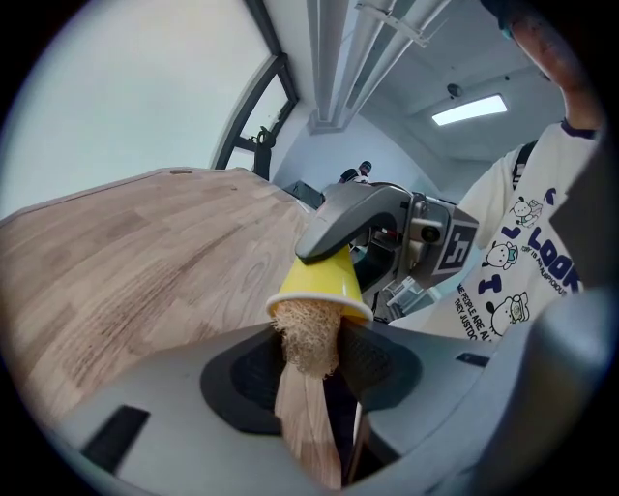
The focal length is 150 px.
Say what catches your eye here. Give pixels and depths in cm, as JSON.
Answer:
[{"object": "cup", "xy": [321, 284], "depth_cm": 8.9}]

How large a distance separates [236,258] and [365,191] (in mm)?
306

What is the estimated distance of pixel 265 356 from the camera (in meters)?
0.062

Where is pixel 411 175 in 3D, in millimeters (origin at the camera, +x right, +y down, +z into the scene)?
(2229, -1468, 2556)

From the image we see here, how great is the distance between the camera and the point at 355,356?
2.67 inches

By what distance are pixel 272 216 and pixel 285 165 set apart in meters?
1.867

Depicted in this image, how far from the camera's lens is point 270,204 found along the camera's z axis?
0.702 m

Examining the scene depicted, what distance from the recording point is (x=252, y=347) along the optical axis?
0.179ft

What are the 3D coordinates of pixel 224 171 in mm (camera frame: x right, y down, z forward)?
(-478, -421, 730)

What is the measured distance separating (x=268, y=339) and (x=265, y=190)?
90.4 cm

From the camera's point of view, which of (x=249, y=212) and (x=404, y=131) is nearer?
(x=249, y=212)

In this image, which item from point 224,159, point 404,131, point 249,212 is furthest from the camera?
point 404,131

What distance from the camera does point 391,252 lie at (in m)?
0.135

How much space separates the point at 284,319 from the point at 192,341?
182 millimetres

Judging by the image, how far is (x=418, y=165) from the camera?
244.7 cm

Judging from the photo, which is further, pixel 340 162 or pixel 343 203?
pixel 340 162

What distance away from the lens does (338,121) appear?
2.057 metres

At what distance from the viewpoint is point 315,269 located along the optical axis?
101 mm
